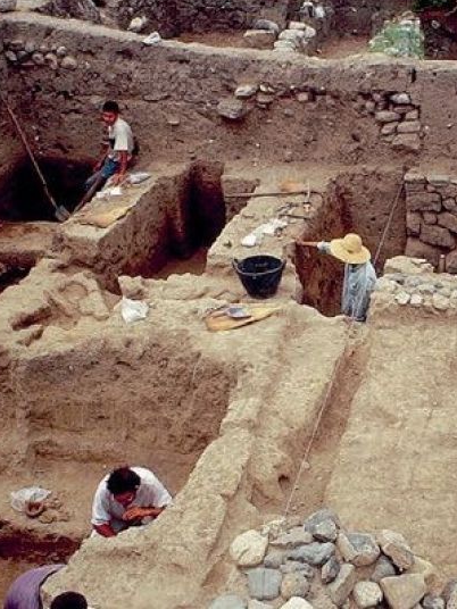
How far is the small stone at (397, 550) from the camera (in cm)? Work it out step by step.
Opposite edges: (379, 531), (413, 566)
Actual size ≈ 20.9 cm
Size in the image = √((413 - 379)² + (566 - 531)²) = 49 px
Focal length ≈ 910 px
Depth = focal length × actual size / size in the image = 910 × 20.9 / 49 = 388.1 cm
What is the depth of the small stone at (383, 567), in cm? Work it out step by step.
Opposite edges: (370, 578), (395, 567)
Actual size ≈ 11.8 cm
Size in the image = √((395 - 370)² + (578 - 567)²) = 27 px
Depth = focal length × actual size / size in the image = 910 × 11.8 / 27 = 397.7 cm
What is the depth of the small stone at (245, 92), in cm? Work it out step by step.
Opposite edges: (234, 91), (257, 91)
Actual size ≈ 20.9 cm
Size in the image = 257 - 234 = 23 px
Depth = focal length × actual size / size in the image = 910 × 20.9 / 23 = 826.9 cm
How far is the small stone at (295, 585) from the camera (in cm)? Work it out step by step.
Opposite edges: (281, 585), (310, 585)
Actual size ≈ 12.2 cm
Size in the image = 310 - 281 = 29 px
Depth = focal length × actual size / size in the image = 910 × 12.2 / 29 = 382.8 cm
